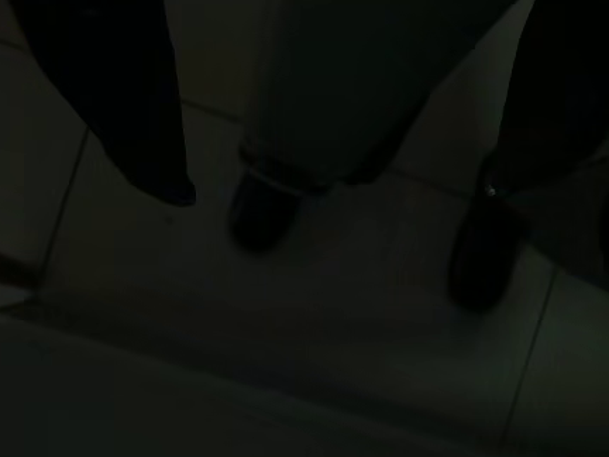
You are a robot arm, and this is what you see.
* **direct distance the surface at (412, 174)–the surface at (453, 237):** 0.079 m
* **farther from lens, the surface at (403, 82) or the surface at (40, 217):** The surface at (40, 217)
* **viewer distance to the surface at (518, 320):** 0.580 m
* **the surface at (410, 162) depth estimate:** 0.583 m
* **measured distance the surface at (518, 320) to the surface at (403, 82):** 0.482 m
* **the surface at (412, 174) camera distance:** 0.583 m
